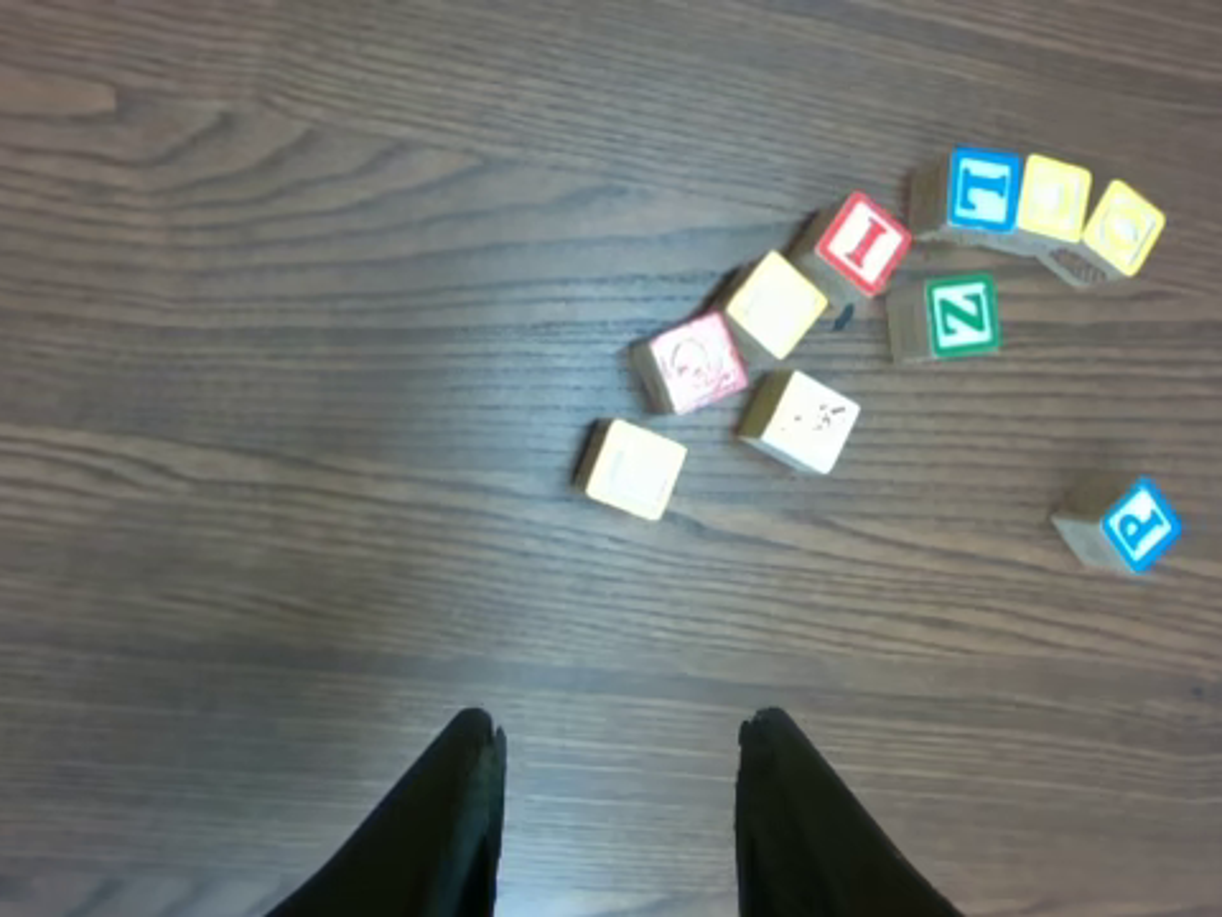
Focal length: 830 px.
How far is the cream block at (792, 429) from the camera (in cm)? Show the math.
True size ≈ 3.4 cm
Opposite edges: (777, 460), (817, 381)
Apparent size = √((817 - 777)² + (460 - 381)²) = 89 px
Depth = focal length × true size / apparent size = 830 × 3.4 / 89 = 31.7 cm
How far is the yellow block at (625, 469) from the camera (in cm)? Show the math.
True size ≈ 3.2 cm
Opposite edges: (611, 508), (642, 425)
Apparent size = √((642 - 611)² + (508 - 425)²) = 89 px
Depth = focal length × true size / apparent size = 830 × 3.2 / 89 = 29.8 cm
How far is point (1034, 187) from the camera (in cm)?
32.5
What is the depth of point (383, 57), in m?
0.306
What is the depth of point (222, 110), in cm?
29.6
